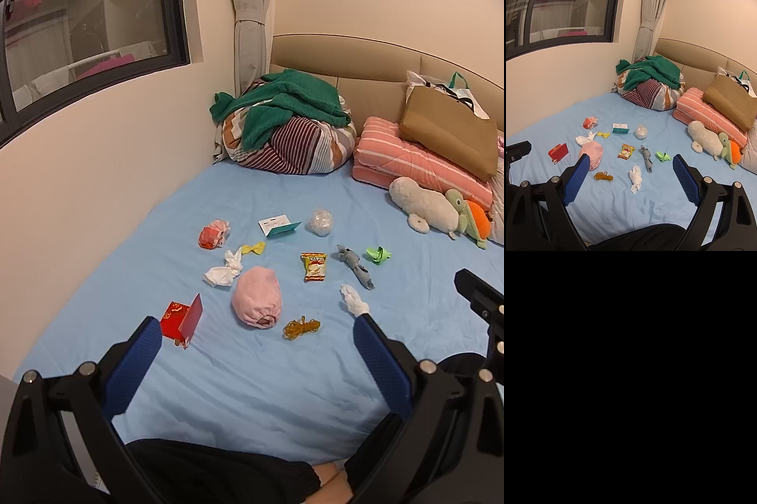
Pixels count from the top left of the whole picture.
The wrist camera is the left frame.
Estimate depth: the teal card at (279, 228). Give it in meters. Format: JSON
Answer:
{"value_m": 0.651}
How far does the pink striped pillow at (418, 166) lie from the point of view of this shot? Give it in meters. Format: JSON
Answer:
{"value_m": 0.661}
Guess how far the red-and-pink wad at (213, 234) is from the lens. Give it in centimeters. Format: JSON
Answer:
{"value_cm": 63.2}
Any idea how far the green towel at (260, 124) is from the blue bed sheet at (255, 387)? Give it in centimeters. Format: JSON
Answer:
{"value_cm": 84.5}
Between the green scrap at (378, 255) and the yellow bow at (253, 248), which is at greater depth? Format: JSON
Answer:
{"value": "yellow bow"}
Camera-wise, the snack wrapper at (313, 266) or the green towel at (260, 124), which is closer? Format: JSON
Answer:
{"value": "snack wrapper"}
